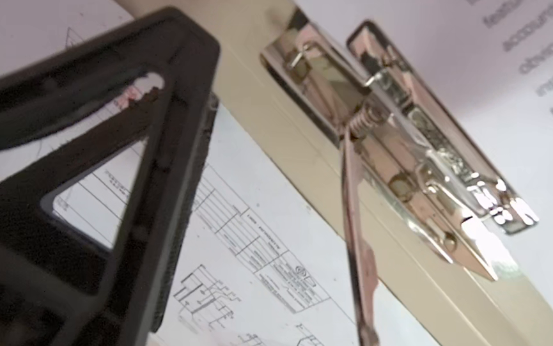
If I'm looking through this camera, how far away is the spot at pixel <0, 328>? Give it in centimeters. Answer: 8.9
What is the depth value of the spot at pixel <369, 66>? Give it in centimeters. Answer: 11.5
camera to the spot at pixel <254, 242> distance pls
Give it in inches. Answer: 7.7
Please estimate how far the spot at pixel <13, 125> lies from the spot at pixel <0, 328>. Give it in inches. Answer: 1.4
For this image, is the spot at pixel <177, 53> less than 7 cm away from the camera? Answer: No
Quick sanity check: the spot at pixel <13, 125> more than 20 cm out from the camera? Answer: No
